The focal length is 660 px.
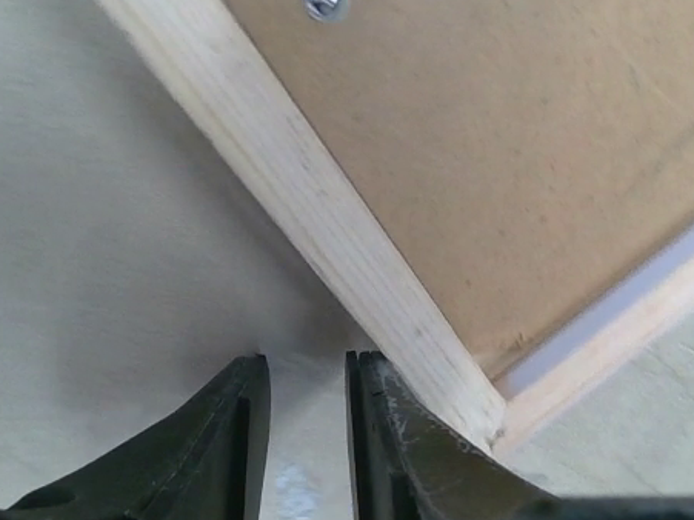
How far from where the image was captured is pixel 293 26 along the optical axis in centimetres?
12.1

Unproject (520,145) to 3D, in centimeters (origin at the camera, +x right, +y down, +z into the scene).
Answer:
(3.8, -2.5, 14.3)

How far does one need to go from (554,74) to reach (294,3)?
56mm

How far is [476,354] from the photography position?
6.68 inches

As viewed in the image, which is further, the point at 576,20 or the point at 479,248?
the point at 479,248

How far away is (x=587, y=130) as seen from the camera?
0.477 feet

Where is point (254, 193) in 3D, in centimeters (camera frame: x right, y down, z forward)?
(-1.8, -1.3, 13.1)

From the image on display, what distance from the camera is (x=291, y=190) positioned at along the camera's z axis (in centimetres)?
13.4

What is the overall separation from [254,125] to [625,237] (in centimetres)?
9.7

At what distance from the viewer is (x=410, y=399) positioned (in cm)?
11.3

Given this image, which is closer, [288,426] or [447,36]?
[447,36]

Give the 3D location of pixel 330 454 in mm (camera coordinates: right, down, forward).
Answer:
(-4, 49, 168)

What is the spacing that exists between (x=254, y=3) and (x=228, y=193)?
0.036 meters

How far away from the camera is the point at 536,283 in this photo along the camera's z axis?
6.49 inches

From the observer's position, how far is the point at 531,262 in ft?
0.528

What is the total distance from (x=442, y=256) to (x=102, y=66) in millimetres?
82

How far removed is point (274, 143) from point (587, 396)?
0.122m

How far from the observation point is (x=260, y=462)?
5.30 inches

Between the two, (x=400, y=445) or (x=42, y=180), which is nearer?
(x=400, y=445)

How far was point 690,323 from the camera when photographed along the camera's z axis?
19.5cm

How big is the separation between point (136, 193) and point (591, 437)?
0.152 metres

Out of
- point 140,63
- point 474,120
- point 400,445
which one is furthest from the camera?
point 474,120

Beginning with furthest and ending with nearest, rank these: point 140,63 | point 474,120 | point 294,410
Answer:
1. point 294,410
2. point 474,120
3. point 140,63
